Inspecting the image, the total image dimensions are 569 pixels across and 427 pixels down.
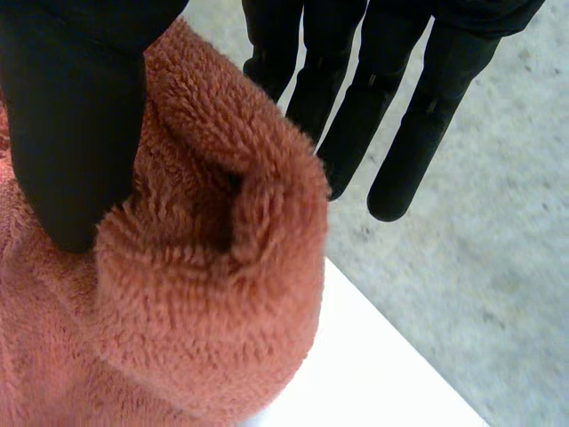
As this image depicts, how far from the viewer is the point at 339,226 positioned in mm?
577

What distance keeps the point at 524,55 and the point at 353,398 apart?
0.50m

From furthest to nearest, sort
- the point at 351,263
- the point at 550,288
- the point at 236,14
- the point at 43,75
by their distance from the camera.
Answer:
the point at 236,14
the point at 351,263
the point at 550,288
the point at 43,75

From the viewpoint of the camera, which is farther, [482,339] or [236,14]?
[236,14]

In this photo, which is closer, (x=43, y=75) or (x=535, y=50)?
(x=43, y=75)

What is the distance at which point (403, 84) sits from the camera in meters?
0.55

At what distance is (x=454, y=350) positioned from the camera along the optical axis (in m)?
0.49

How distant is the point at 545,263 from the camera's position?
0.45 metres

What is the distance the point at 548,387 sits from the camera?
0.44m

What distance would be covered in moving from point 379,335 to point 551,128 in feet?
1.16

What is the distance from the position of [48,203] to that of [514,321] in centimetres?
55.0

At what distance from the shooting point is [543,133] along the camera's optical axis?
46.1cm

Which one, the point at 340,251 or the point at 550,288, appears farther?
the point at 340,251

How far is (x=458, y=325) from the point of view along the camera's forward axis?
0.49 metres

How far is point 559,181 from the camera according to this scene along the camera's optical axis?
450 millimetres

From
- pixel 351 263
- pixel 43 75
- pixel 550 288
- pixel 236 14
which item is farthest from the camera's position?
pixel 236 14

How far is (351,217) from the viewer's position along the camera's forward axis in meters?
0.57

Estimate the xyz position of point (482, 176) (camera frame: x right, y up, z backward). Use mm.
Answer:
(282, 48, -489)

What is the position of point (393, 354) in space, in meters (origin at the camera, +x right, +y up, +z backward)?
(0.139, -0.179, -0.433)

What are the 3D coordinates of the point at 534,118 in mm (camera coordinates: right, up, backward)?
(340, 123, -466)

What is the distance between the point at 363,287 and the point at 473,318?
0.515ft

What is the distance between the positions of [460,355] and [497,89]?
37.7 centimetres
